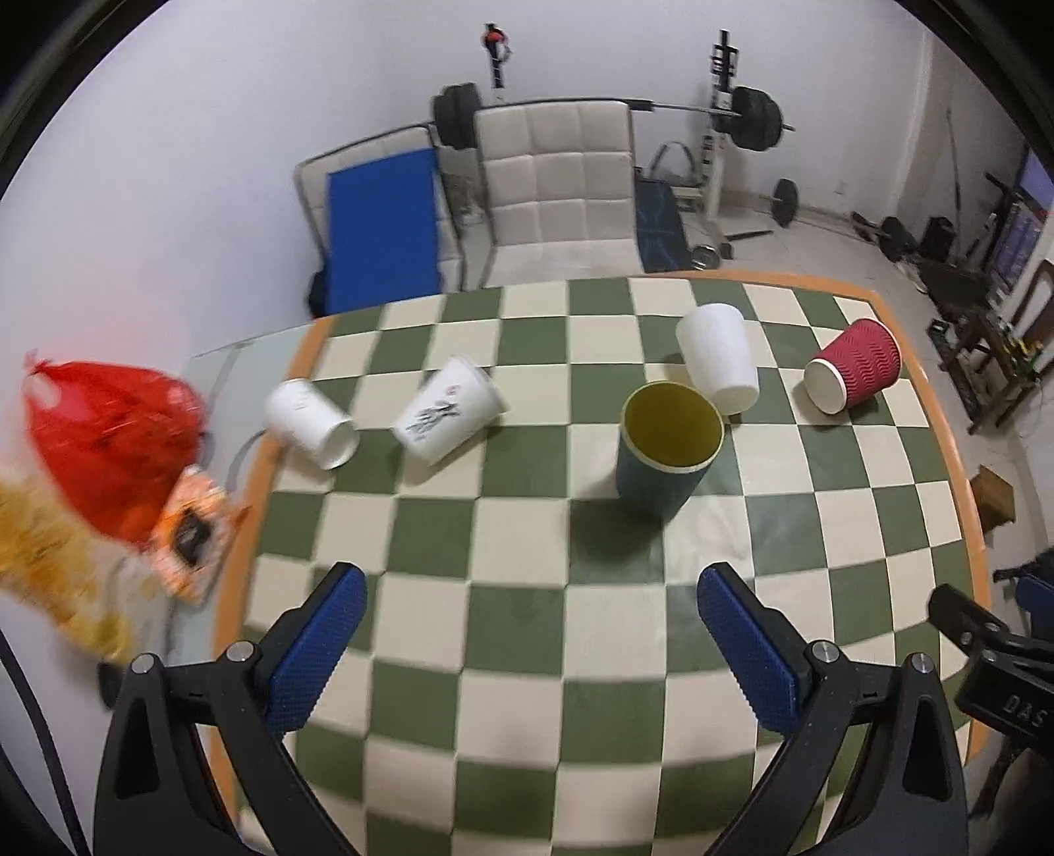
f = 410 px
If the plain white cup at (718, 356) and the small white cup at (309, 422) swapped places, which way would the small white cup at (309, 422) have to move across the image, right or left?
Right.
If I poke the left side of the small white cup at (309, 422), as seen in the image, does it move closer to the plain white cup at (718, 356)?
Yes.
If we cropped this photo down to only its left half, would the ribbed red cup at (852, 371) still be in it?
No.
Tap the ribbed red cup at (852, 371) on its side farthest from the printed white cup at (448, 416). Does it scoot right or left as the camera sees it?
Left.
